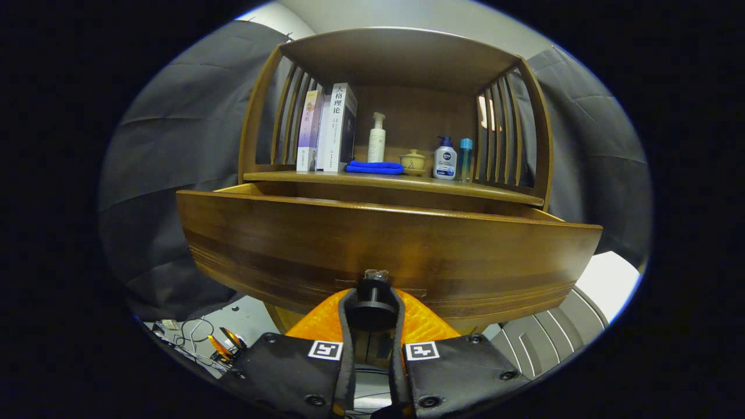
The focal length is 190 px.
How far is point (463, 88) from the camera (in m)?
0.438
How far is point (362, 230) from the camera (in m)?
0.145
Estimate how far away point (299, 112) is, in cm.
40.3
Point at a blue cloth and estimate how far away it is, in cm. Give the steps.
Location: (384, 167)
Edges: (346, 166), (403, 168)
Size in the image = √((403 − 346)² + (168 − 166)²) = 57 px
Actual size ≈ 13.6 cm
Distance = focal length × actual size / size in the image = 190 × 13.6 / 57 = 45.3 cm
